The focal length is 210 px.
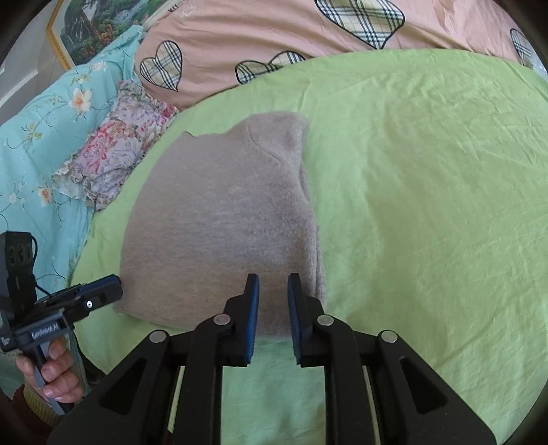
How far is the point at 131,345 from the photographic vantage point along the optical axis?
0.555ft

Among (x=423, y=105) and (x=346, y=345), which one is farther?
(x=423, y=105)

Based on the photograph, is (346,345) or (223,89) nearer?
(346,345)

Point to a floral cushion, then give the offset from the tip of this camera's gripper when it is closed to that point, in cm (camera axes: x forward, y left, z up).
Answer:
(116, 147), offset (34.9, 47.6, 27.5)

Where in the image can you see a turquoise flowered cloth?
(37, 136)

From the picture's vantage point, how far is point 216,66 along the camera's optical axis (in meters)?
0.450

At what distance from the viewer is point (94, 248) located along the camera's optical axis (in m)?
0.348

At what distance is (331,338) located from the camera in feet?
0.220

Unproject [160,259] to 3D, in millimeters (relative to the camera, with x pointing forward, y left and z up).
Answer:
(173, 103, -32)

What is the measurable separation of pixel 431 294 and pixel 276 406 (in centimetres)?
12.7

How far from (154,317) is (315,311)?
0.499 ft

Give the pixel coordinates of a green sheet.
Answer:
(427, 205)

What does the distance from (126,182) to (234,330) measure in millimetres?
619

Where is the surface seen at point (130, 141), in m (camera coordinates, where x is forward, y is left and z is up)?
(0.514, 0.444, 0.262)

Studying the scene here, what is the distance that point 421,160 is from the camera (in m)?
0.171

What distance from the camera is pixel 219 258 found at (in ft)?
0.512

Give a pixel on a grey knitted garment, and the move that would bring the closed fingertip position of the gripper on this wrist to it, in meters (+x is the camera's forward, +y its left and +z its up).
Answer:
[223,223], offset (0.036, 0.040, 0.038)

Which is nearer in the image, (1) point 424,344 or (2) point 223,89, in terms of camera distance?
(1) point 424,344

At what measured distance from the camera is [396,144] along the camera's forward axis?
20.6cm

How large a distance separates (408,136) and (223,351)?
0.276 m

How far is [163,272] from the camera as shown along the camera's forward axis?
0.168m
